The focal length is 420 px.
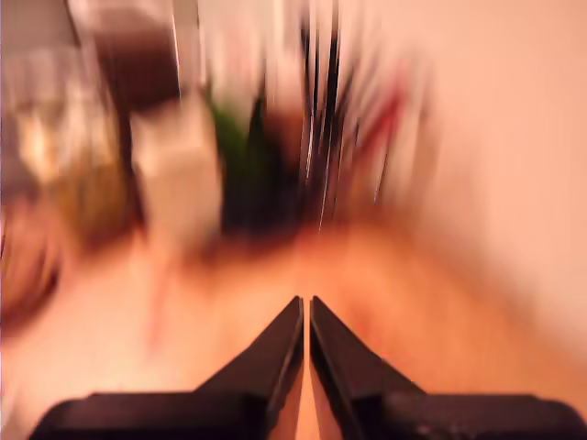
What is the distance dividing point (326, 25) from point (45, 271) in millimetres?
480

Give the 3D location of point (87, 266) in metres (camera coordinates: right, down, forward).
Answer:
(-0.280, 0.062, 0.556)

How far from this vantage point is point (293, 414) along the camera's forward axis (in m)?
0.106

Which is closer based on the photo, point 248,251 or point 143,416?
point 143,416

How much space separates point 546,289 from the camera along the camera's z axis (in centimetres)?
53.3

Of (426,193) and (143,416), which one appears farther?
(426,193)

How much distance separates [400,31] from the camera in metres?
0.549

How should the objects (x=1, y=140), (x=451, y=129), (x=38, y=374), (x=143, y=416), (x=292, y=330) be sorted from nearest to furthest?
(x=143, y=416) < (x=292, y=330) < (x=38, y=374) < (x=451, y=129) < (x=1, y=140)

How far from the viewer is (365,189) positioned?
678 mm

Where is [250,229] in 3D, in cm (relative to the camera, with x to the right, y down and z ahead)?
(-7.1, 1.4, 61.7)

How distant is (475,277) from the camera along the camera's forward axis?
56.9 centimetres

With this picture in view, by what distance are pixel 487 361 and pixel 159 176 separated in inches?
17.64

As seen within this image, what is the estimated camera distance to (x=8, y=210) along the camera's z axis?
575mm

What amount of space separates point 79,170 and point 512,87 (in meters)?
0.544

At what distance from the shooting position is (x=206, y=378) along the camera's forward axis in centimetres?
44.8

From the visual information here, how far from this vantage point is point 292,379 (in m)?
0.098

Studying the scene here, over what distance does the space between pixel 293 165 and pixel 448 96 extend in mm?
227

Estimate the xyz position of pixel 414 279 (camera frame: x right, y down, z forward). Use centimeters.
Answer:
(15.5, 8.0, 56.3)

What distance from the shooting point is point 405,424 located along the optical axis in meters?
0.052

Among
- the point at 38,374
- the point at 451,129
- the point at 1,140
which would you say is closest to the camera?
the point at 38,374

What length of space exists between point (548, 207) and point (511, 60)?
6.74 inches

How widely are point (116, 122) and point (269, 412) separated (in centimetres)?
59.0
